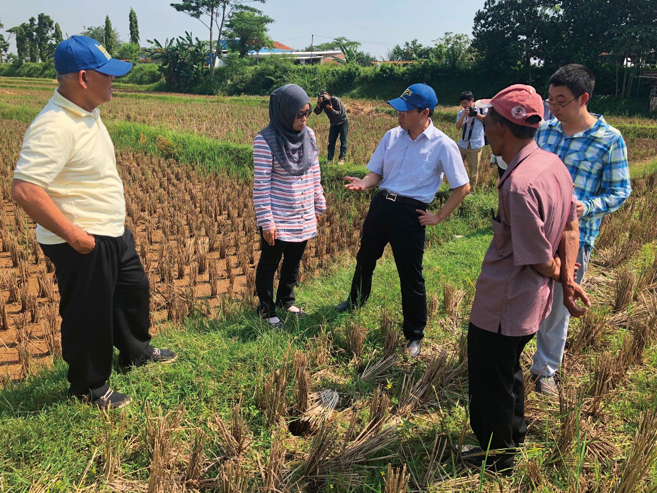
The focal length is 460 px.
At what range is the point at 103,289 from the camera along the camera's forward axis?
8.12ft

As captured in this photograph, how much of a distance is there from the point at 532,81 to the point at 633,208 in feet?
75.1

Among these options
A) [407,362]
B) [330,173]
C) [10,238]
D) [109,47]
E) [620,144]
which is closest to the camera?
[620,144]

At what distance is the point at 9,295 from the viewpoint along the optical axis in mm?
4215

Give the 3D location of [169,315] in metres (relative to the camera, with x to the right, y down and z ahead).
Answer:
(-1.37, 0.60, 3.96)

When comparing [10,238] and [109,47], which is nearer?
[10,238]

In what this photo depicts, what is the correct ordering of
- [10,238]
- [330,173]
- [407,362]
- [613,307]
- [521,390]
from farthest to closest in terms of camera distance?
[330,173] > [10,238] > [613,307] > [407,362] > [521,390]

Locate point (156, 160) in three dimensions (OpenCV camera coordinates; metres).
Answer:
(-3.59, -1.80, 9.54)

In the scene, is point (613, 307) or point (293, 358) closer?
point (293, 358)

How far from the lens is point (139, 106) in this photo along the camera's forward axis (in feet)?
63.4

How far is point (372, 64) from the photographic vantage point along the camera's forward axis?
138ft

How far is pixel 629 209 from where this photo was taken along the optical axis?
6.29 meters

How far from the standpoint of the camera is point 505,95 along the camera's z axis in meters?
1.88

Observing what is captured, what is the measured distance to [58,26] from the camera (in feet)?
210

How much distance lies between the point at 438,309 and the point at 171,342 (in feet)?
7.08

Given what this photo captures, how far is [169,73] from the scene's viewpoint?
37.8 metres

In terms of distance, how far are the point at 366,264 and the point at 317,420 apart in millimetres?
1330

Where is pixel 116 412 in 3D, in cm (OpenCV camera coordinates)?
(-116, 91, 250)

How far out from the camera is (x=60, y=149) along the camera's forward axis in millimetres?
2207

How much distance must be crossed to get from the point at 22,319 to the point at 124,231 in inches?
66.2

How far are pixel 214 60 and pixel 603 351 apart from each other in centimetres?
4331

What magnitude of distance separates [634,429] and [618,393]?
1.06 ft

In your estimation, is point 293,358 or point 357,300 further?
point 357,300
